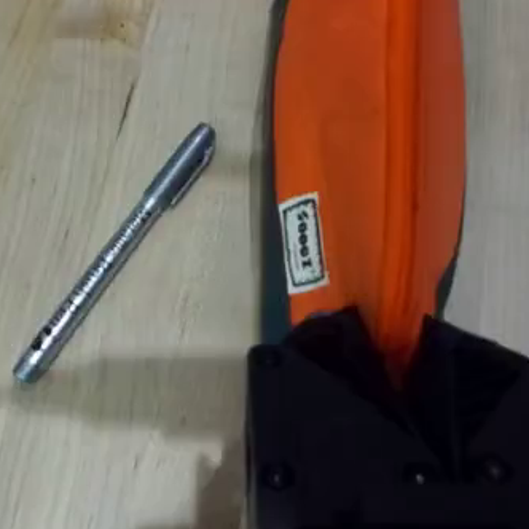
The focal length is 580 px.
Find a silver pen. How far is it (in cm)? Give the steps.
Pixel: (185, 164)
Opposite edges: (18, 380), (213, 130)
Apparent span = √((213 - 18)² + (380 - 130)²) = 317 px
True span ≈ 14.2 cm
Depth = focal length × true span / apparent span = 580 × 14.2 / 317 = 26.0 cm
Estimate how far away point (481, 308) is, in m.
0.265
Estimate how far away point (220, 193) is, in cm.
27.6
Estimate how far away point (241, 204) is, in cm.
27.5
